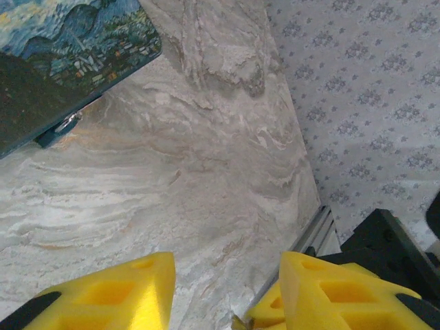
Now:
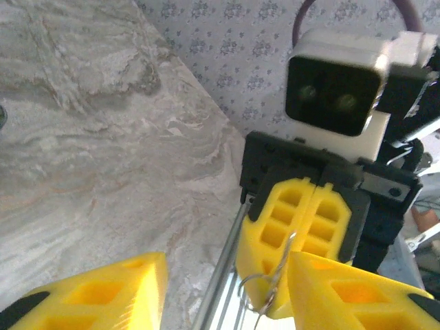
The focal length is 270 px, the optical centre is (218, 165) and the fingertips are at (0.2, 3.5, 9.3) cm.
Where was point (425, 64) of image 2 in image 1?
out of view
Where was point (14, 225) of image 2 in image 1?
[109, 161]
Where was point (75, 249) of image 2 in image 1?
[147, 213]
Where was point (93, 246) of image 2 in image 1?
[163, 218]
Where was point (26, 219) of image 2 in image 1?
[119, 161]
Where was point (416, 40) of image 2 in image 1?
out of view
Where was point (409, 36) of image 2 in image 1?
out of view
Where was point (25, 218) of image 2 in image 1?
[119, 160]
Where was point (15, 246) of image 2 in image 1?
[102, 182]
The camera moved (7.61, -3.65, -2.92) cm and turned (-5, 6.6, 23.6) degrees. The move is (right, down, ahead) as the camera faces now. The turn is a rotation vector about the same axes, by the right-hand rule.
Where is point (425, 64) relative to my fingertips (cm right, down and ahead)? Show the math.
Same point in image 1: out of view, so can't triangulate
Estimated depth: about 15.0 cm
Right of the camera = (x - centre x) * depth / focal length = (425 - 218) * 15.0 / 270 = 11.5 cm
Down from the camera = (y - centre y) * depth / focal length = (64 - 165) * 15.0 / 270 = -5.6 cm
From the fingertips = (right, down, depth) - fingertips = (11.5, -5.6, 15.0) - (0.2, 3.5, 9.3) = (11.3, -9.1, 5.7) cm
Between the fingers? no
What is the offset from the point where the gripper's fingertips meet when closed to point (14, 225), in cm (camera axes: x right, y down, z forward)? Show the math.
Same point in image 1: (109, 161)
Lens distortion: small
With the camera's turn undone = (109, 161) rotated by (5, -6.6, -23.6) degrees = (75, 190)
Shift in x = 75 - 14 = 61 px
Pixels from centre = 75 - 218 = -143 px
Depth = (focal length * move right - pixels from centre * move ahead) / shift = (270 * 7.61 - (-143) * (-2.92)) / 61 = (2054.7 - 417.56) / 61 = 1637.14 / 61 = 26.8 cm
Right of the camera: about -20.5 cm
Down from the camera: about 6.1 cm
From the fingertips = (right, down, depth) - fingertips = (-20.5, 6.1, 26.8) - (0.2, 3.5, 9.3) = (-20.7, 2.6, 17.5) cm
Between the fingers? no
